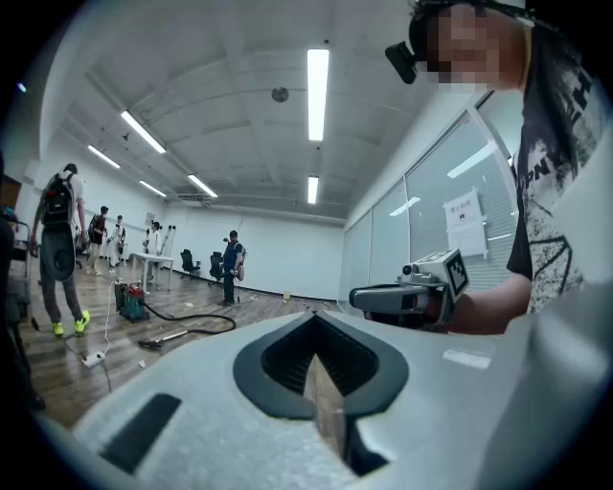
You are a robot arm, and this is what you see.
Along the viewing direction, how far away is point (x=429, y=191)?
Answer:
About 1185mm.
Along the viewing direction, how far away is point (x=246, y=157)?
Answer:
About 3384mm.
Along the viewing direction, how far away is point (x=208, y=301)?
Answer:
About 2697mm.
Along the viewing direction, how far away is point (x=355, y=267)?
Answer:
About 3310mm.
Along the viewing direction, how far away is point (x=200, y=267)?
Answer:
About 4684mm.
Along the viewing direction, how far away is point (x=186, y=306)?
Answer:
About 2119mm.
